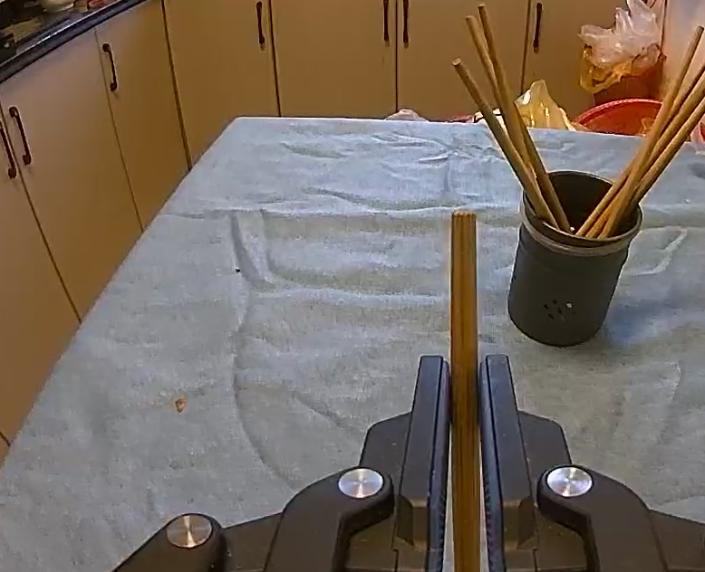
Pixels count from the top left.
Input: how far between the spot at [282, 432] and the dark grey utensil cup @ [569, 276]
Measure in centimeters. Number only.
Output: 20.8
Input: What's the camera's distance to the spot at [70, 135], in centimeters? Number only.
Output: 117.8
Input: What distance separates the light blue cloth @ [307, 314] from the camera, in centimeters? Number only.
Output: 42.2
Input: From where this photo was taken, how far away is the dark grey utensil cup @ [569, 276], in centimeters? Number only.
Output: 33.7
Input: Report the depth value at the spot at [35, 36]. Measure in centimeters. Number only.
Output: 105.5
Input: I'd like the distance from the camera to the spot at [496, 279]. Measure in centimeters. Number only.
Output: 43.8
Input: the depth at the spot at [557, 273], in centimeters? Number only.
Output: 34.0
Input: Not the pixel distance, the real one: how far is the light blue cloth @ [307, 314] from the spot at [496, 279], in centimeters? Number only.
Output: 15.2
